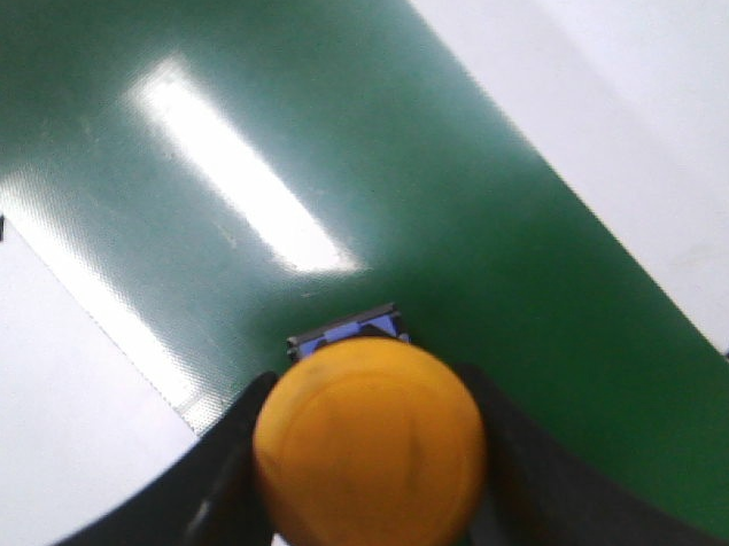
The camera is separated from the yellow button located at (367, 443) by 0.083 m.
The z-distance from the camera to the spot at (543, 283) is 0.189 m.
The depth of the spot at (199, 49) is 0.187 m.
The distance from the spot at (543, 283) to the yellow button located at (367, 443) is 0.123 m.
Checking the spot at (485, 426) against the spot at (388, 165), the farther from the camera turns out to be the spot at (388, 165).
